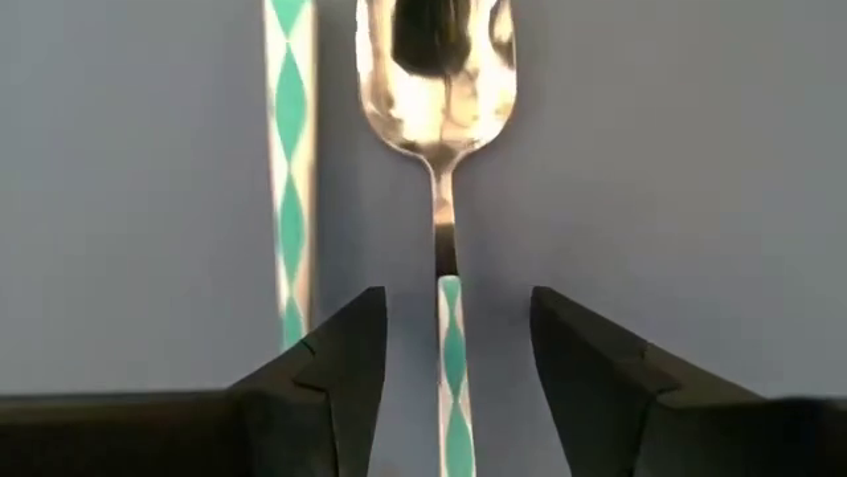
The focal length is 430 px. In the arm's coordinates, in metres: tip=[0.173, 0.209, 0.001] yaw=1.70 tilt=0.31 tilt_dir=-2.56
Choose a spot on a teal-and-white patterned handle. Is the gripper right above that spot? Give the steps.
Teal-and-white patterned handle: at (451, 346)
Going straight down, the gripper lands at: (463, 308)
Gap right in the picture: about -0.002 m
Gap up in the picture: about -0.010 m
Picture right, in the arm's axes = (cos(yaw), sin(yaw)) = (cos(1.70), sin(1.70)) = (-0.129, 0.992)
Picture up, in the arm's axes = (-sin(yaw), cos(yaw)) = (-0.992, -0.129)
Move = gap right * picture right + gap up * picture up = -0.002 * (-0.129, 0.992) + (-0.010) * (-0.992, -0.129) = (0.010, -0.001) m
Goal = tip + move = (0.173, 0.209) + (0.010, -0.001) = (0.183, 0.208) m
Length of the move = sqrt(0.010^2 + (-0.001)^2) = 0.010 m
Lined up (within 0.02 m)? 0.010 < 0.02, so yes
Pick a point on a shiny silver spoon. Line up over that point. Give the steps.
Shiny silver spoon: at (437, 66)
Going straight down, the gripper lands at: (463, 308)
Gap right in the picture: about -0.006 m
Gap up in the picture: about 0.060 m
Picture right, in the arm's axes = (cos(yaw), sin(yaw)) = (cos(1.70), sin(1.70)) = (-0.129, 0.992)
Picture up, in the arm's axes = (-sin(yaw), cos(yaw)) = (-0.992, -0.129)
Move = gap right * picture right + gap up * picture up = -0.006 * (-0.129, 0.992) + 0.060 * (-0.992, -0.129) = (-0.059, -0.014) m
Goal = tip + move = (0.173, 0.209) + (-0.059, -0.014) = (0.114, 0.195) m
Length of the move = sqrt((-0.059)^2 + (-0.014)^2) = 0.061 m
Already lined up (within 0.02 m)? 0.061 >= 0.02, so no
